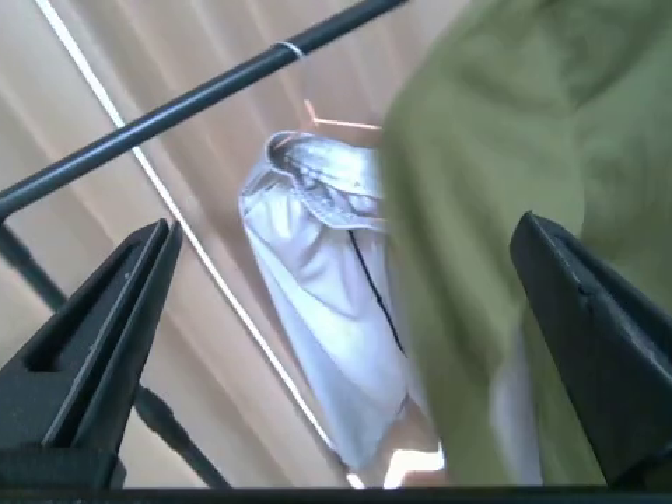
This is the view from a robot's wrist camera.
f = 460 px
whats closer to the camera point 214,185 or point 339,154 Point 339,154.
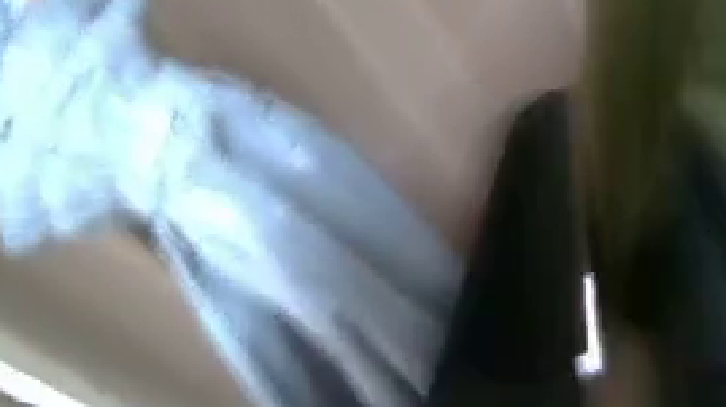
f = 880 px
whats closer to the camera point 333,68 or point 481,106 Point 333,68.
